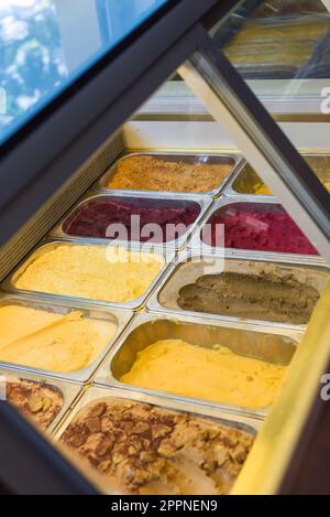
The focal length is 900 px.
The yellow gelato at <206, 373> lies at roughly 164 centimetres from the camera.
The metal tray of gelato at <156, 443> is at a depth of 146 centimetres.
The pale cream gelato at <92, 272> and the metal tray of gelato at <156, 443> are 56 centimetres apart.
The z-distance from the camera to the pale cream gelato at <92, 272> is 193 centimetres.
